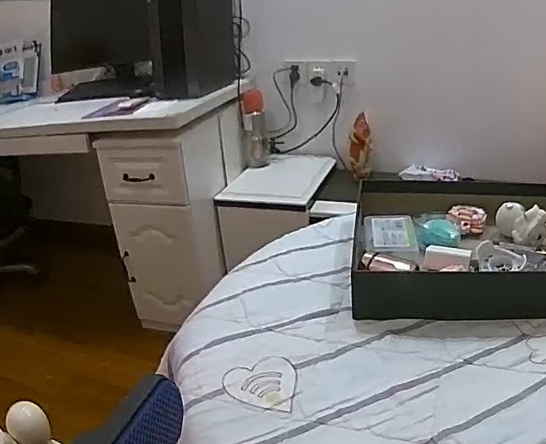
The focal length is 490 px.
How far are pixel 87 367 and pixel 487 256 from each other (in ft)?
4.558

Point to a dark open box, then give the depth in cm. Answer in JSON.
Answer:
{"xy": [487, 289], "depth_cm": 43.0}

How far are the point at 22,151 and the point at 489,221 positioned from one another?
57.66 inches

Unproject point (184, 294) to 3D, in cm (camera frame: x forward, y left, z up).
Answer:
(154.5, 28.7, -22.4)

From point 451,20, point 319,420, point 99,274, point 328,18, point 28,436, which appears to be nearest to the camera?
point 319,420

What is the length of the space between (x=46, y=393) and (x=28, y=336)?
353 millimetres

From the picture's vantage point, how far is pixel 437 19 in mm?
1444

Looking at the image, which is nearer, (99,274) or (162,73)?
(162,73)

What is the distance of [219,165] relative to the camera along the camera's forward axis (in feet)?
5.098

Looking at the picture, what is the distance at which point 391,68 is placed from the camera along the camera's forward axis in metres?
1.560

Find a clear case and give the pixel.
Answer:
(390, 234)

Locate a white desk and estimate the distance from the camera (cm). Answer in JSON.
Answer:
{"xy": [98, 124], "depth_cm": 136.6}

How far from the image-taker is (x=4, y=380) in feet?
4.719

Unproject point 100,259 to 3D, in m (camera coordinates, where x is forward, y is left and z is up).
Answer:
(2.131, 0.783, -0.161)

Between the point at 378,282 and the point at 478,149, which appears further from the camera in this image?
the point at 478,149

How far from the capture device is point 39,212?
2.416 metres

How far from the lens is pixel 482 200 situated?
2.051 ft

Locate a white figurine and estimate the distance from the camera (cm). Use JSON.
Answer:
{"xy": [529, 223], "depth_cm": 52.8}

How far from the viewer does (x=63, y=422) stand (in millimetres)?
1283

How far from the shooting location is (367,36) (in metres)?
1.544

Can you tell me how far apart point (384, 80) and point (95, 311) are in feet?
4.372
